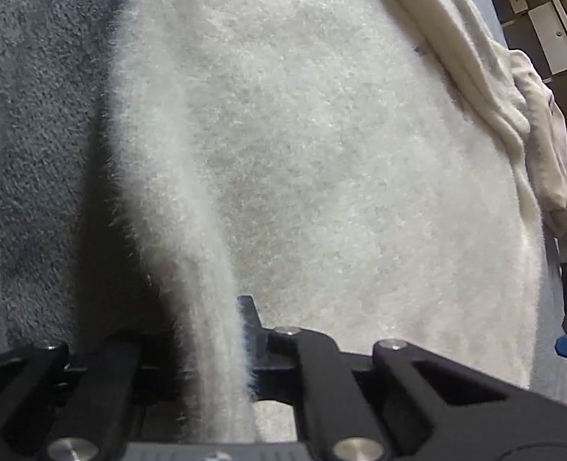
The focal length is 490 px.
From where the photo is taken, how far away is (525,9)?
4.670ft

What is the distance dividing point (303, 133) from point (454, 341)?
16.3 centimetres

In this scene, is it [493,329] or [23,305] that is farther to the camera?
[493,329]

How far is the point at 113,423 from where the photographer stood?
0.222 ft

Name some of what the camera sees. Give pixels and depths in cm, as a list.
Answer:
- cream garment (310,116): 20.9 cm

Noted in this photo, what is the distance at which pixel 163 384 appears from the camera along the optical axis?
0.095 m

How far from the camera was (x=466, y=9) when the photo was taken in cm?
44.1

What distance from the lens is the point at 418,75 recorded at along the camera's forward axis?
320 millimetres

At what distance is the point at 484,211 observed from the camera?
0.368 meters

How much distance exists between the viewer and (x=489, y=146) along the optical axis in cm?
42.5

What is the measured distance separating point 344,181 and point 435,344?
110 millimetres

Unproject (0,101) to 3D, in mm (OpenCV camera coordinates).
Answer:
(-70, -32, 103)

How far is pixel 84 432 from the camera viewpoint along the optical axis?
64mm

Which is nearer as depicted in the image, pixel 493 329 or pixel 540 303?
pixel 493 329

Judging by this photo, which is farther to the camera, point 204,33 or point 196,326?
point 204,33

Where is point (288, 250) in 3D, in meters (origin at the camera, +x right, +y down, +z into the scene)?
(0.002, 0.007, 0.179)

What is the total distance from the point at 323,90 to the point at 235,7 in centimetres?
5.9

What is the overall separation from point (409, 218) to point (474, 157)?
0.531 feet
